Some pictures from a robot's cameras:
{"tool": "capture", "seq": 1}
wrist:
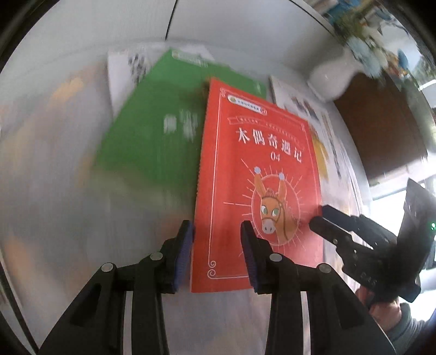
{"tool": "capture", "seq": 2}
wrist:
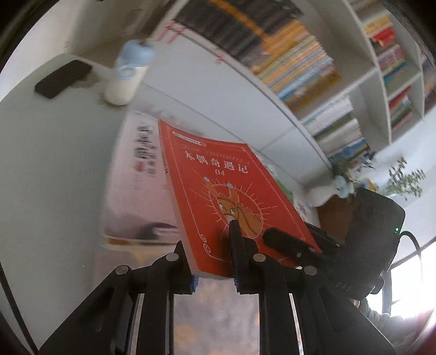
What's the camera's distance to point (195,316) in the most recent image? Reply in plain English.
Maybe 184 millimetres.
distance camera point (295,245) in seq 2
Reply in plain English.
Approximately 132 millimetres.
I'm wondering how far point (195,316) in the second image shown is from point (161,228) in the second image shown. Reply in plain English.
Close to 144 millimetres.
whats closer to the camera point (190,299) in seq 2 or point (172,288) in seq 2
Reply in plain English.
Point (172,288) in seq 2 is closer to the camera.
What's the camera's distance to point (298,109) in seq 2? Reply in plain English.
Roughly 473 millimetres from the viewpoint.
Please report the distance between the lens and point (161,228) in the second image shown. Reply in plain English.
Roughly 189 millimetres.
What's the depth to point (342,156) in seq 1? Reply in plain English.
It's 274 millimetres away.
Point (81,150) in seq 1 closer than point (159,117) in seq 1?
yes
